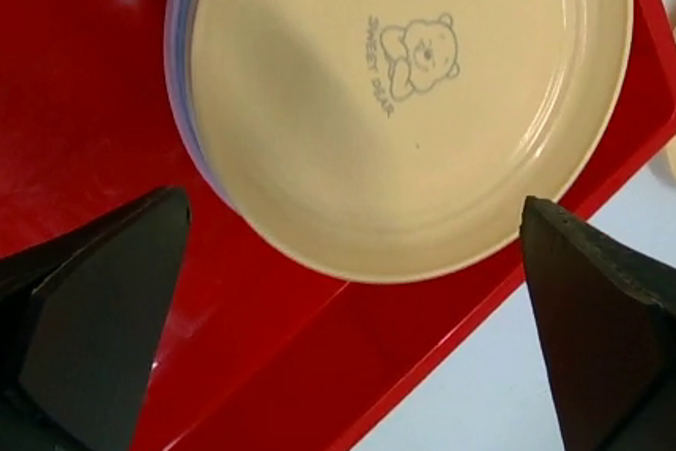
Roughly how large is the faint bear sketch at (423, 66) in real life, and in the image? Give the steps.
Real span ≈ 3.1 cm
Edges: (414, 21), (428, 91)
Span in pixels = √((428 - 414)² + (91 - 21)²) = 71 px
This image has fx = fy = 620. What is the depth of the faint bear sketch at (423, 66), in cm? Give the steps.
Depth = focal length · real span / span in pixels = 620 · 3.1 / 71 = 27.1 cm
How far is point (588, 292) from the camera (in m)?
0.101
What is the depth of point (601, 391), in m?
0.095
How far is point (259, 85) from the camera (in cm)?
22.7
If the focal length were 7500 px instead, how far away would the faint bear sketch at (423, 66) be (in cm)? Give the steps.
Depth = focal length · real span / span in pixels = 7500 · 3.1 / 71 = 327.5 cm
